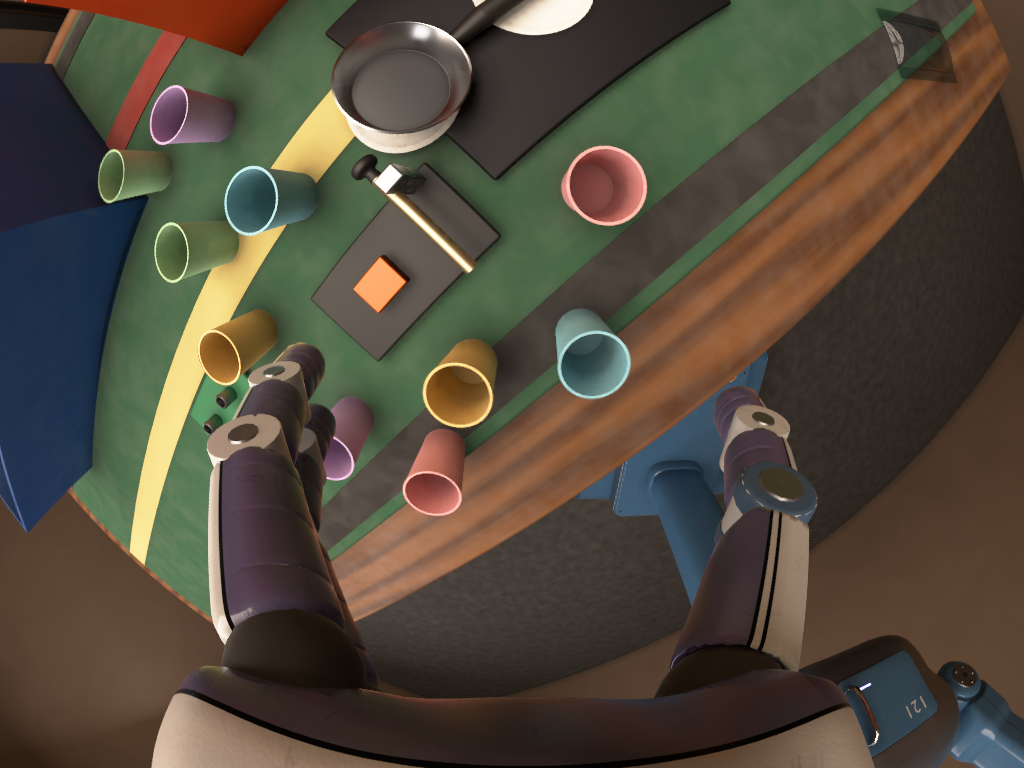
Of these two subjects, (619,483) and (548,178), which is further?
(619,483)

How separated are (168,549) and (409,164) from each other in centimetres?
94.7

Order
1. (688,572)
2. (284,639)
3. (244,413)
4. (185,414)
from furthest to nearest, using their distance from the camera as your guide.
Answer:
(688,572) > (185,414) > (244,413) > (284,639)

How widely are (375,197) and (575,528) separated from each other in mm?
1493

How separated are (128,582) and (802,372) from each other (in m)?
3.711

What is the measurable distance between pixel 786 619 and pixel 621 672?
2.763 meters

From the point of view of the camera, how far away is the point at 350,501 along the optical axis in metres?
0.497

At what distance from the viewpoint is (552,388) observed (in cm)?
43.5

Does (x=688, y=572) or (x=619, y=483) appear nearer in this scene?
(x=688, y=572)

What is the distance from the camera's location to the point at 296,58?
0.262m

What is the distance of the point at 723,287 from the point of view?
0.378 meters

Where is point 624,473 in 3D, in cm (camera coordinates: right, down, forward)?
(31.9, 25.4, 108.5)

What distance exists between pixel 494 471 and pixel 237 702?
472 mm

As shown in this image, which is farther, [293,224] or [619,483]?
[619,483]

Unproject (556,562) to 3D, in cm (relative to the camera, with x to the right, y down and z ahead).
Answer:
(19.8, 79.5, 165.5)

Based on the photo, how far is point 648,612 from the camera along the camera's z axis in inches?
73.70

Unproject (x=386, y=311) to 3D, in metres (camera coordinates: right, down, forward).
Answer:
(-0.122, -0.071, 0.373)

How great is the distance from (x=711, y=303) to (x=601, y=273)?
133 mm

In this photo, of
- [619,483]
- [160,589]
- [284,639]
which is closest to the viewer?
[284,639]

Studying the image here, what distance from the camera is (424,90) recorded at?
269 millimetres

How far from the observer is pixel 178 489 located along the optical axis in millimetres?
521

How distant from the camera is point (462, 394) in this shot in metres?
0.388

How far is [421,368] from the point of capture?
411 millimetres
